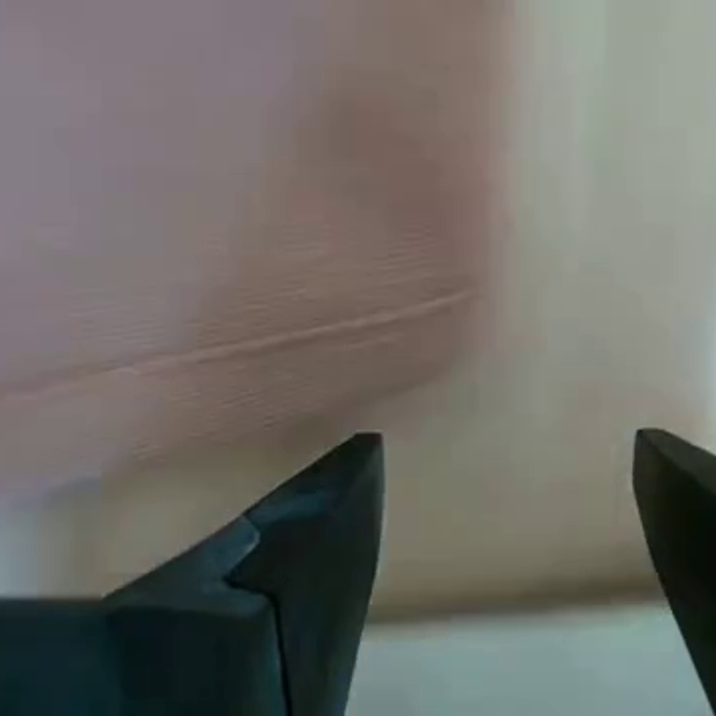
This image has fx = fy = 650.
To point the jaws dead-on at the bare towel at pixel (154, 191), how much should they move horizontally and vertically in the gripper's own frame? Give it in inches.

left by 2.2 inches / up by 1.8 inches

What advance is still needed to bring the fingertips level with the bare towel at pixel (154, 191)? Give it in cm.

approx. 0.6 centimeters

